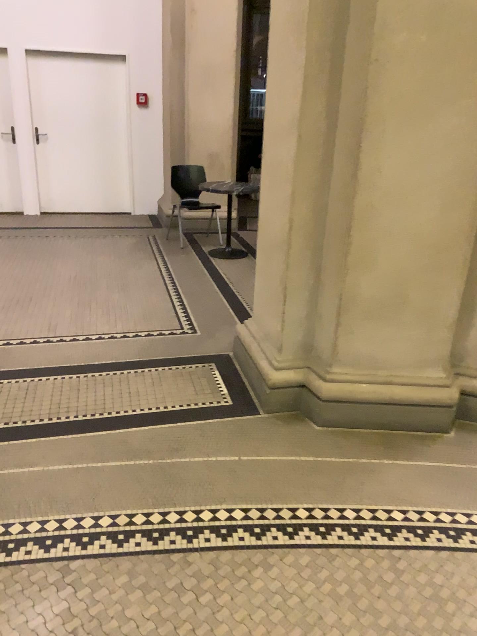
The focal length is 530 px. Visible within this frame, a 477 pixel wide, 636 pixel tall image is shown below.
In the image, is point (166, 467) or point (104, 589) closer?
point (104, 589)

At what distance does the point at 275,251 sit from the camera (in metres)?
2.61

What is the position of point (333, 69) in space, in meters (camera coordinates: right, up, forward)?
(0.41, 1.04, 2.29)

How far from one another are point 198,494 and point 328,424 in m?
0.82

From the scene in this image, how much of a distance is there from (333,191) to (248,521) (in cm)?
147

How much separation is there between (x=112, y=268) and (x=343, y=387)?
300cm

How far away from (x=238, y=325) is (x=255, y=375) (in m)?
0.57

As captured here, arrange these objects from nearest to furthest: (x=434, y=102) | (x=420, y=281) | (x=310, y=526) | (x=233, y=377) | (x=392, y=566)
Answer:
(x=392, y=566) < (x=310, y=526) < (x=434, y=102) < (x=420, y=281) < (x=233, y=377)

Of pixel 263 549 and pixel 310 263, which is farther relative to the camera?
pixel 310 263

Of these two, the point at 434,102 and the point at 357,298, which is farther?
the point at 357,298

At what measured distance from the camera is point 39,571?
69.3 inches

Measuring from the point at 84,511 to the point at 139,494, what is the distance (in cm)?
21

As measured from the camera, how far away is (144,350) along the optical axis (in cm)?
332

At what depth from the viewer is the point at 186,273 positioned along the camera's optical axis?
488cm

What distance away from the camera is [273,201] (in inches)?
101

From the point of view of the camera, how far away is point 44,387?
2852mm

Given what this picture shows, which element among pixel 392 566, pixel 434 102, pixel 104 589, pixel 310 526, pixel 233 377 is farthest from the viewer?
pixel 233 377

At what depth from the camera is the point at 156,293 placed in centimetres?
433

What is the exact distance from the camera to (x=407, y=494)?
2172 millimetres

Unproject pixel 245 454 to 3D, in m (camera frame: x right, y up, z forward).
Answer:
(0.04, -0.65, 2.39)

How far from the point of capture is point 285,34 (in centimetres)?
237

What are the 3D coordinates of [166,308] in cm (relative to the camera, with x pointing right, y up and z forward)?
(-54, 2, 402)

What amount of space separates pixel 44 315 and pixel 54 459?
1.74 m
